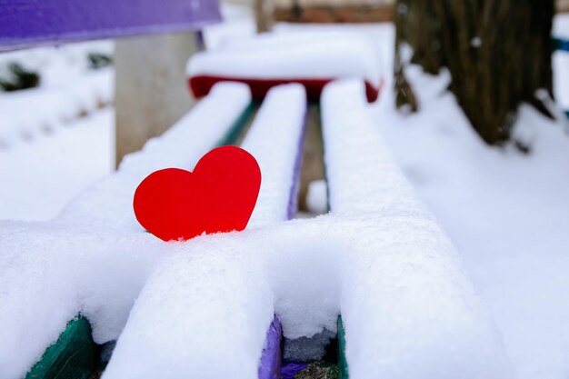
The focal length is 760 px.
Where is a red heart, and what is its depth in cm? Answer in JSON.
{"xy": [200, 195], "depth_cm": 55.2}
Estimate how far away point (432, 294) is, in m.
0.460
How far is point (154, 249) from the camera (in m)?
0.537
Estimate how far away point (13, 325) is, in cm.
46.5
